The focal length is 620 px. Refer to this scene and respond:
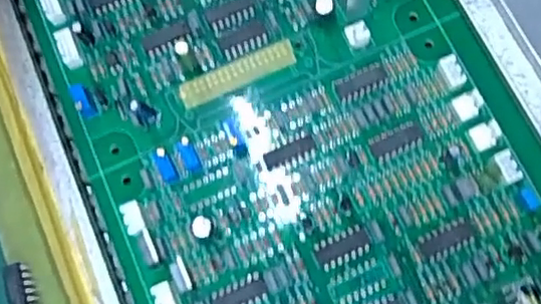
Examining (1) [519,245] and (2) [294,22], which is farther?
(2) [294,22]

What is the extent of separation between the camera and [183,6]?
239 mm

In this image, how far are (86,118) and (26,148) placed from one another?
23 millimetres

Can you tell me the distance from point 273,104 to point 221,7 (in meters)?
0.044

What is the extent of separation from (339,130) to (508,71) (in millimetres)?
63

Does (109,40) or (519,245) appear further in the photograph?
(109,40)

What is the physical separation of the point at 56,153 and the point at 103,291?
0.169ft

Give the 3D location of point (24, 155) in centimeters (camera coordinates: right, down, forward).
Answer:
(-8.4, 0.1, 21.8)

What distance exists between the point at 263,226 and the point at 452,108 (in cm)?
7.9

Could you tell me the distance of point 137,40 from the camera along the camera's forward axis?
0.775ft

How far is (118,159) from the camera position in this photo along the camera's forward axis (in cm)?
22.6

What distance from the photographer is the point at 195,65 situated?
233mm

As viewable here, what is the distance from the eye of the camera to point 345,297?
0.206 metres

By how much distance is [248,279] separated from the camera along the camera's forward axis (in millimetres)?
209

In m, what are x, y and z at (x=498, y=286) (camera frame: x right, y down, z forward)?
(0.075, 0.044, 0.202)

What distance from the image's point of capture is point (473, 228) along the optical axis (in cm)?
20.7

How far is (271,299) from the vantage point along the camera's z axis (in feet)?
0.682

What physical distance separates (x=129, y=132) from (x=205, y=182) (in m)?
0.034

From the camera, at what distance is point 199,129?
0.741 ft

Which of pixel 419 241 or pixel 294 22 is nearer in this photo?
pixel 419 241

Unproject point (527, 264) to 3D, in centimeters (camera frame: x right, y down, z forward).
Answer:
(8.5, 3.7, 20.3)
